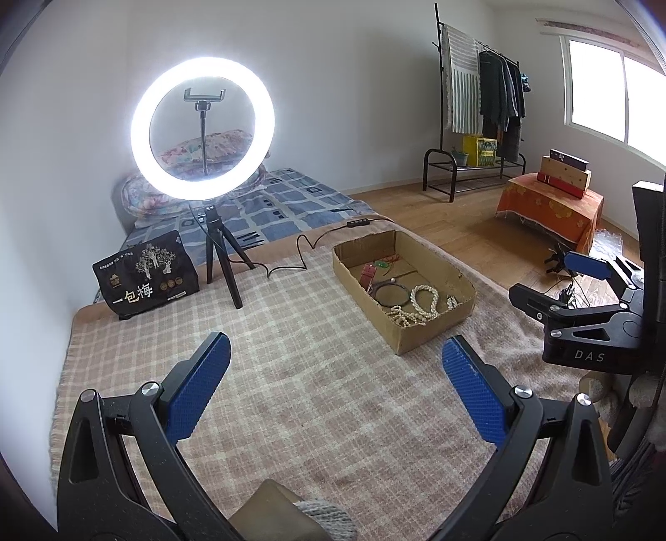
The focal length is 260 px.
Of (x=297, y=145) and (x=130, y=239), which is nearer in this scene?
(x=130, y=239)

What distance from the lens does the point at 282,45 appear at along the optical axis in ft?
3.972

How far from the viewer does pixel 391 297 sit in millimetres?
470

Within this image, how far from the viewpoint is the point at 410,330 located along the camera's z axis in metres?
0.333

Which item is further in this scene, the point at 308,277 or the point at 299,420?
the point at 308,277

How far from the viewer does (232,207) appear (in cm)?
104.0

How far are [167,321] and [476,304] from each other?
62.5 centimetres

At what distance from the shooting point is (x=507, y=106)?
1533 mm

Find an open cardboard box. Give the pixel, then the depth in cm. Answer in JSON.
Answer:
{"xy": [433, 333], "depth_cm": 36.5}

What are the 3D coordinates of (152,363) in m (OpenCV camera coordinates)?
(-0.322, 0.181, 0.347)

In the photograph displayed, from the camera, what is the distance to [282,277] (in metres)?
0.554

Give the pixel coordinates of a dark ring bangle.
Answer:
(390, 292)

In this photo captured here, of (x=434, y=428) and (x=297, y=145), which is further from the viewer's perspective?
(x=297, y=145)

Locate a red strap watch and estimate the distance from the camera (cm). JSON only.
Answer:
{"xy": [367, 275], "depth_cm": 44.9}

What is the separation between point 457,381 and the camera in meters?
0.094

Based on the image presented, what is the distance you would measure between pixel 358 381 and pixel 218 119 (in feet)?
5.317

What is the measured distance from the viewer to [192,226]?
905 millimetres

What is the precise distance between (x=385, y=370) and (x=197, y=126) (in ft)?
5.309

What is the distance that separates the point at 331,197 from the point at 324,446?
3.089 feet

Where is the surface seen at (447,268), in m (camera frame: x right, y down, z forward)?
(0.216, 0.012, 0.454)
